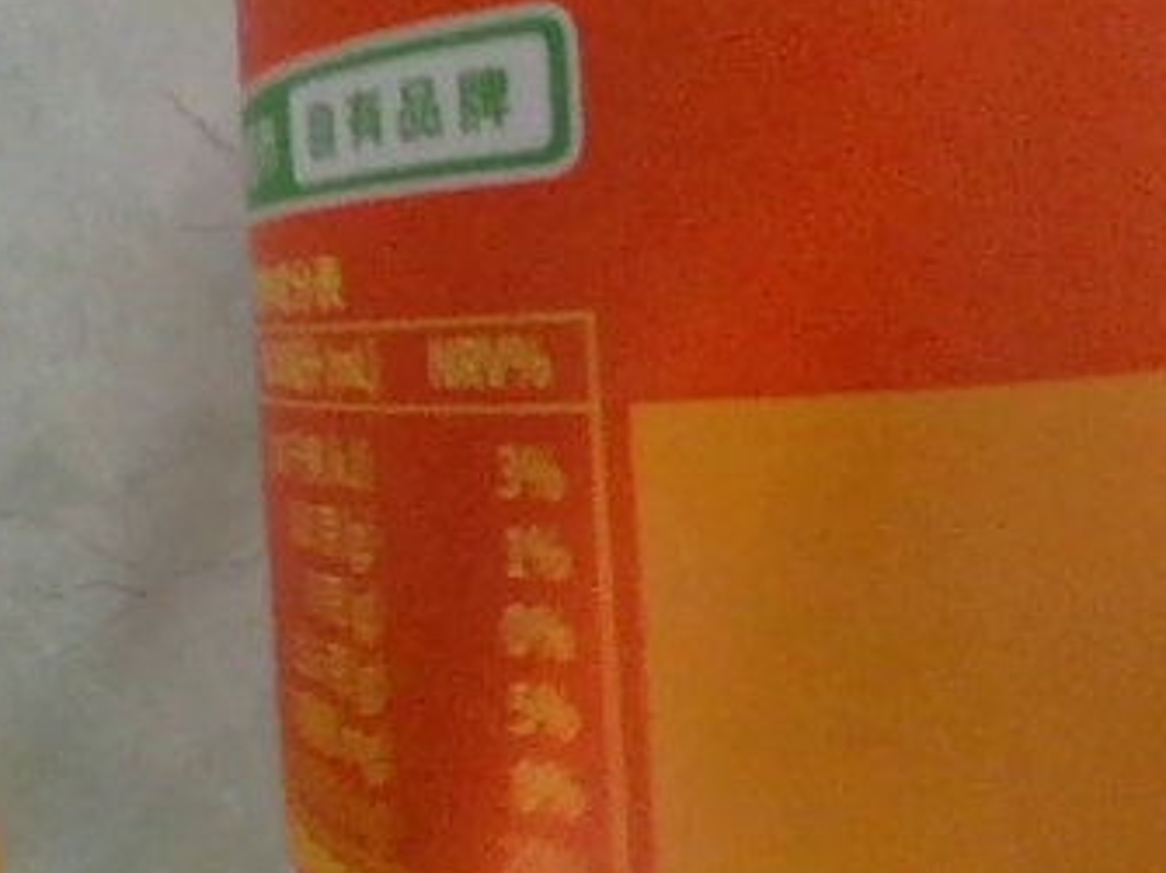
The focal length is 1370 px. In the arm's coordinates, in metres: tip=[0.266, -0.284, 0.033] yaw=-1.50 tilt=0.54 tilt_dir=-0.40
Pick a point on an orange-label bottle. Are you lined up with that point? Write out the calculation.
Orange-label bottle: pixel (784, 199)
Where the gripper would land: (611, 827)
Gap right in the image ≈ -0.005 m (as if seen from straight overhead; perspective puts the point's pixel right of the landing spot)
Gap up in the image ≈ 0.038 m
Image right, in the arm's axes = (cos(yaw), sin(yaw)) = (cos(-1.50), sin(-1.50)) = (0.071, -0.997)
Image up, in the arm's axes = (-sin(yaw), cos(yaw)) = (0.997, 0.071)
Move = gap right × image right + gap up × image up = -0.005 × (0.071, -0.997) + 0.038 × (0.997, 0.071) = (0.038, 0.008) m
Target = tip + move = (0.266, -0.284) + (0.038, 0.008) = (0.304, -0.276) m
Distance to move = √(0.038² + 0.008²) = 0.039 m
Lined up (within 0.02 m)? 0.039 ≥ 0.02, so no
